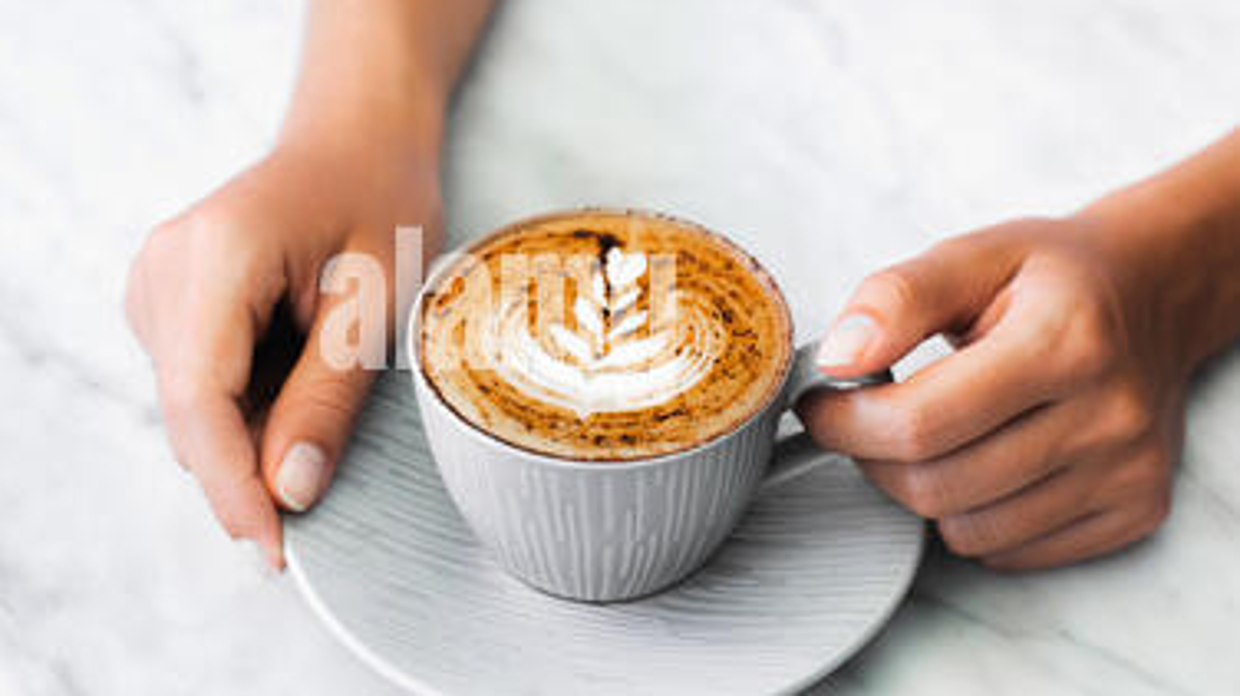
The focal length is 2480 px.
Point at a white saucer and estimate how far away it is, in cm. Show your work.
Location: (591, 651)
Edge pixels: (295, 572), (888, 618)
Size in pixels = sqrt((888 - 295)^2 + (618 - 572)^2) = 595 px
True size: about 14.4 cm
Distance from the camera = focal length * true size / size in pixels = 2480 * 14.4 / 595 = 60.0 cm
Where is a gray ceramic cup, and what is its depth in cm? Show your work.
Location: (615, 493)
Edge pixels: (453, 499), (829, 456)
Size in pixels = sqrt((829 - 453)^2 + (499 - 456)^2) = 378 px
True size: about 9.0 cm
Distance from the camera = focal length * true size / size in pixels = 2480 * 9.0 / 378 = 59.0 cm
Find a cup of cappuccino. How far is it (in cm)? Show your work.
Location: (608, 397)
Edge pixels: (410, 331), (822, 460)
Size in pixels = sqrt((822 - 410)^2 + (460 - 331)^2) = 432 px
True size: about 10.4 cm
Distance from the camera = focal length * true size / size in pixels = 2480 * 10.4 / 432 = 59.7 cm
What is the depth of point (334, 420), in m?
0.625
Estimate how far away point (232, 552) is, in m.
0.641
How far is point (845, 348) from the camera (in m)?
0.585
